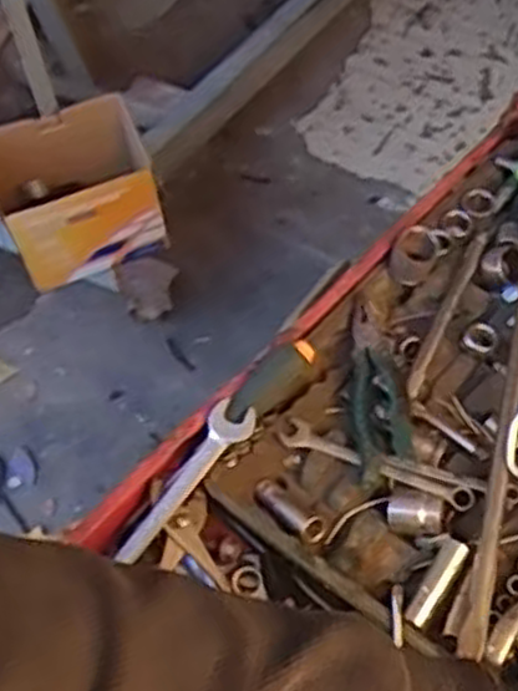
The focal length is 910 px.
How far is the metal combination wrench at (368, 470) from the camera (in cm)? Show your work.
Edges: (277, 431), (482, 492)
True span across the line of sight ~ 19.0 cm
Span in the image = sqrt((482 - 277)**2 + (492 - 431)**2) = 214 px
Depth = focal length * true span / span in the image = 910 * 19.0 / 214 = 80.8 cm
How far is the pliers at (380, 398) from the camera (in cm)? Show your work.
Edges: (352, 319), (387, 484)
True span across the line of sight ~ 15.3 cm
Span in the image = sqrt((387 - 352)**2 + (484 - 319)**2) = 169 px
Depth = focal length * true span / span in the image = 910 * 15.3 / 169 = 82.4 cm
